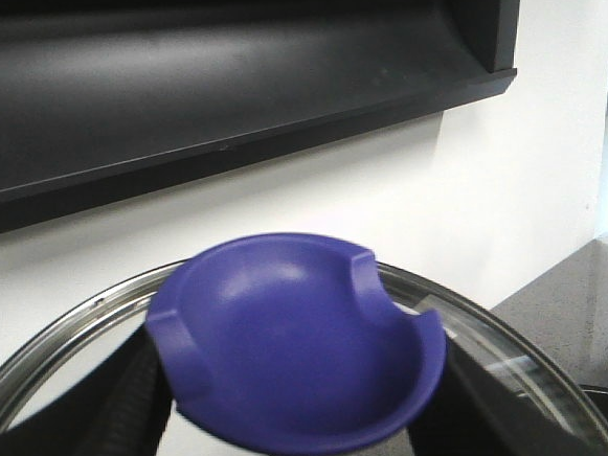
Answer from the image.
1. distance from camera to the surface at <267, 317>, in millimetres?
It's roughly 118 mm from the lens.
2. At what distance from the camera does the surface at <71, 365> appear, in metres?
It's about 0.09 m away.
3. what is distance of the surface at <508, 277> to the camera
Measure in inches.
28 in from the camera.
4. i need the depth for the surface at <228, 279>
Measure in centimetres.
12 cm, roughly.
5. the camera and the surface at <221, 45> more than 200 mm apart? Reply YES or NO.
YES
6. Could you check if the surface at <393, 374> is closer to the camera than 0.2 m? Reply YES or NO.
YES
